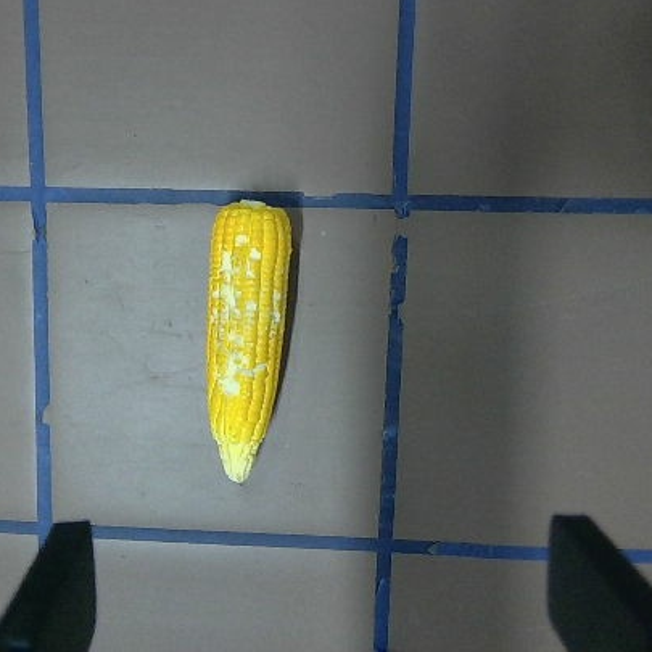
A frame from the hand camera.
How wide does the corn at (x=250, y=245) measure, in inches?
2

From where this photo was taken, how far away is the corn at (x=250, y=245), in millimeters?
444

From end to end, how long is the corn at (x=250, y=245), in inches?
7

